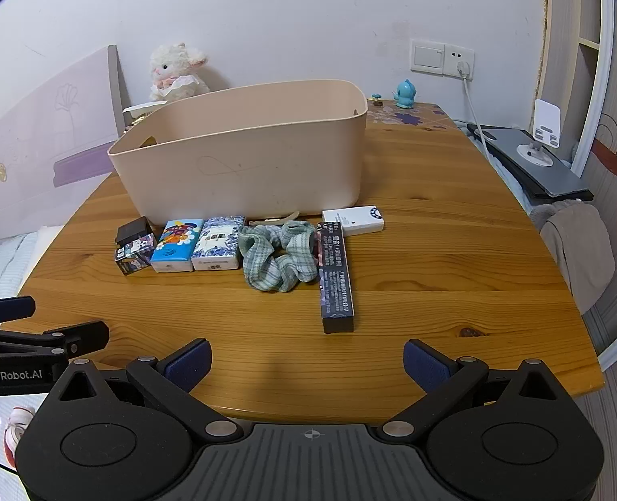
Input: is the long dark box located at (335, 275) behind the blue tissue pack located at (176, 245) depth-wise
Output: No
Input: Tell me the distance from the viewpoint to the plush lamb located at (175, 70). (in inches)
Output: Around 22.0 in
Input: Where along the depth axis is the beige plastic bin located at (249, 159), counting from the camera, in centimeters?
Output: Around 26.8 cm
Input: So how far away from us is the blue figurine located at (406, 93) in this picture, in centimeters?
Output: Around 60.5 cm
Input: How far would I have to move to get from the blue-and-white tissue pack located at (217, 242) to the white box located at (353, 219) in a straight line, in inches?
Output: Around 5.5 in
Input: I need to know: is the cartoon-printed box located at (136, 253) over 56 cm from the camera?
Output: No
